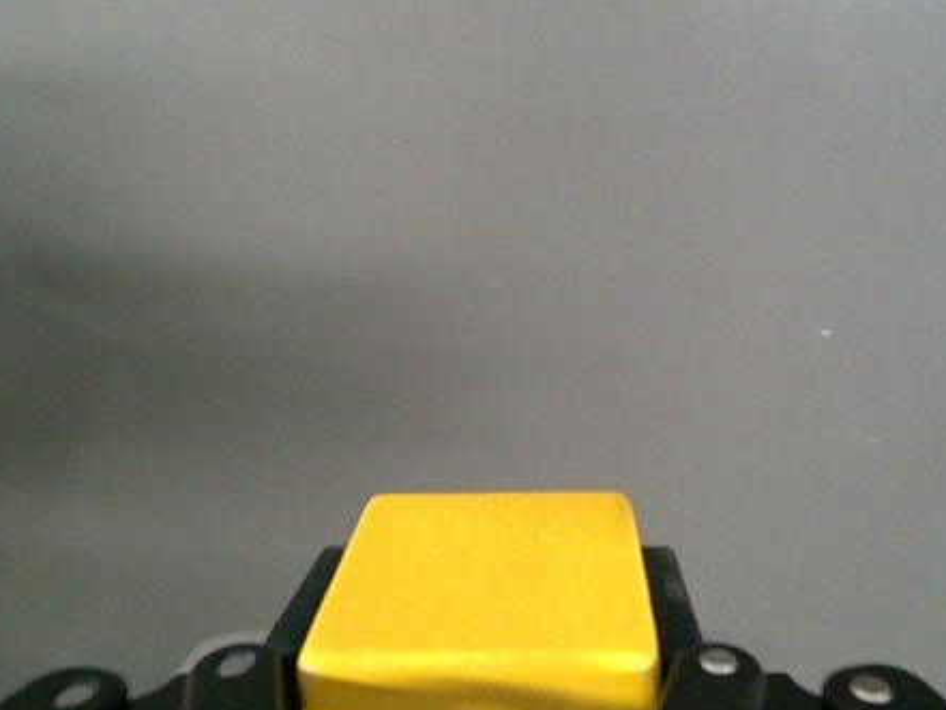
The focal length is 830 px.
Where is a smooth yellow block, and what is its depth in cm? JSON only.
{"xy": [479, 659], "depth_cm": 11.5}
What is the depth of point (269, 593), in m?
0.63
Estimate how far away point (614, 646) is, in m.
0.12
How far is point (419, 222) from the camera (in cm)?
54.5
